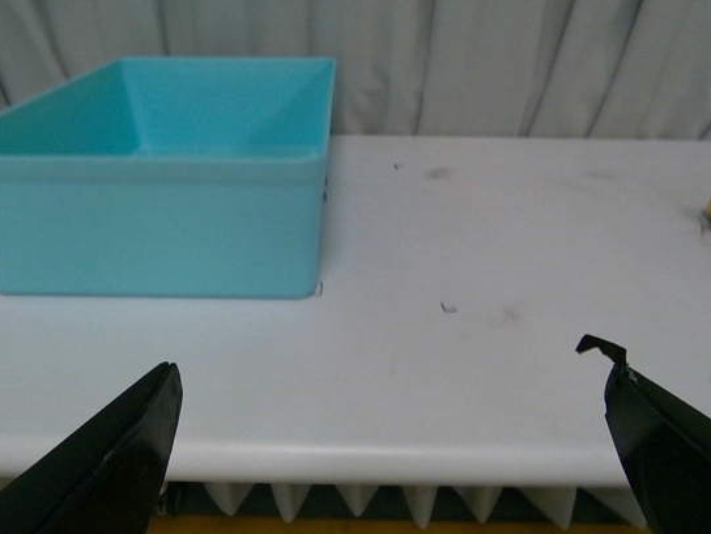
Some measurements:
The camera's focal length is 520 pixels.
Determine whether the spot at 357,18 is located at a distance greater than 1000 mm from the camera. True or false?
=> false
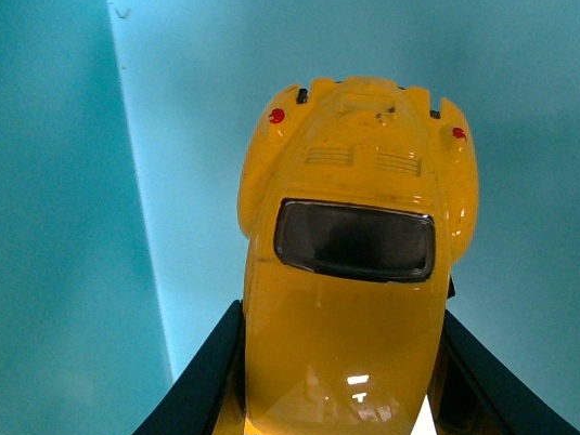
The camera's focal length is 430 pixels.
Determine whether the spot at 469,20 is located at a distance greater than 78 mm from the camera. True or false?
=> true
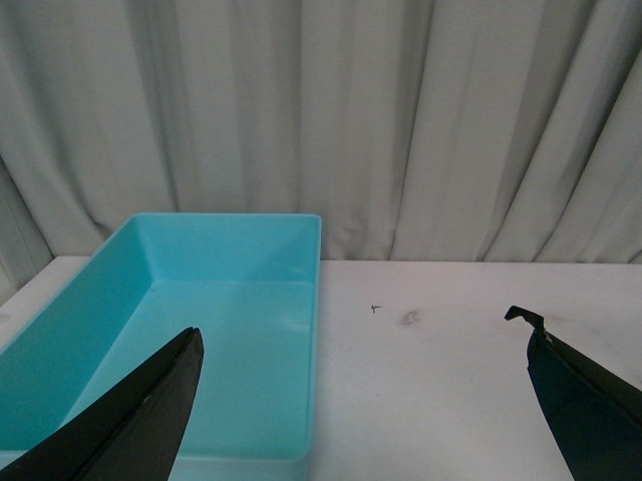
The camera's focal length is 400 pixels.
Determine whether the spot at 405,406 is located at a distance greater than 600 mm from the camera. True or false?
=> false
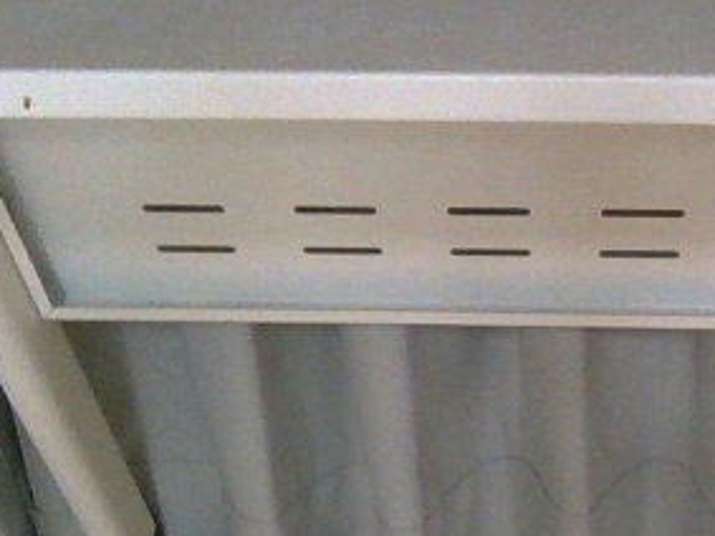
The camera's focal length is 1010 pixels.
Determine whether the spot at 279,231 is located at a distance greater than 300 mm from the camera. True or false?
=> true
